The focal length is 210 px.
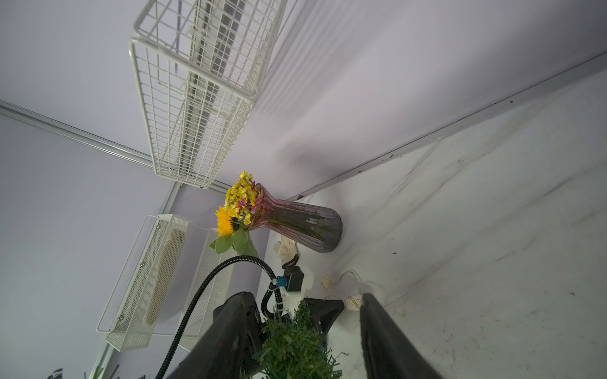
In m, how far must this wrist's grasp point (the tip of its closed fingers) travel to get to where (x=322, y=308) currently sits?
0.354

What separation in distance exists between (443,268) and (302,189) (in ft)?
1.673

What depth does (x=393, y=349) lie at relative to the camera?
0.211 feet

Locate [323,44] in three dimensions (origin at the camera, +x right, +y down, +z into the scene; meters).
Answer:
(0.034, -0.187, 0.302)

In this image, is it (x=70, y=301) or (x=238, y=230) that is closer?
(x=238, y=230)

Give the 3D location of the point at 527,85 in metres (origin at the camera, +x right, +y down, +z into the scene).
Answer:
(0.316, -0.129, 0.295)

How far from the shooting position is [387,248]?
0.390 m

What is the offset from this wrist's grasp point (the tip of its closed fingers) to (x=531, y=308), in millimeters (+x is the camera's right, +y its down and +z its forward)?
(238, 68, 124)

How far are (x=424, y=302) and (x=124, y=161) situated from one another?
91.5 cm

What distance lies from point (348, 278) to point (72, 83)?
2.355ft

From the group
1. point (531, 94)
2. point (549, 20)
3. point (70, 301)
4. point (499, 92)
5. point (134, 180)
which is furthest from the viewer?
point (134, 180)

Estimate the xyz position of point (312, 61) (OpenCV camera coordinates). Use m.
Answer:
(0.020, -0.179, 0.329)

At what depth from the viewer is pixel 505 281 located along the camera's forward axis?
0.243 metres

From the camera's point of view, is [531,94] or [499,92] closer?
[531,94]

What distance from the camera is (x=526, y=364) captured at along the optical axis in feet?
0.691

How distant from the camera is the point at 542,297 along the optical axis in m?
0.216

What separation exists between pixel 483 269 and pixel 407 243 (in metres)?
0.106

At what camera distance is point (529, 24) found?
0.781ft

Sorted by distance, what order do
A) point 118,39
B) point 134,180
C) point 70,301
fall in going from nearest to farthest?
point 118,39, point 70,301, point 134,180

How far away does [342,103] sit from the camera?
1.276ft

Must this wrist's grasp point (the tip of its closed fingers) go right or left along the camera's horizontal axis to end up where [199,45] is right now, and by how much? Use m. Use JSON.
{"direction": "left", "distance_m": 0.140}

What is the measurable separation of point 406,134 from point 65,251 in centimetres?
94.3

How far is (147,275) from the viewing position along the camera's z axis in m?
0.668

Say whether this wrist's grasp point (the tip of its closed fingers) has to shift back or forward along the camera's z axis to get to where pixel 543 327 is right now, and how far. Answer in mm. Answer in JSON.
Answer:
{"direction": "forward", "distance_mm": 114}

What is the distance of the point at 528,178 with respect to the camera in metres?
0.254

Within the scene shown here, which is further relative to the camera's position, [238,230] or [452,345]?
[238,230]

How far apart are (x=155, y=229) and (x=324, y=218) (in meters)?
0.583
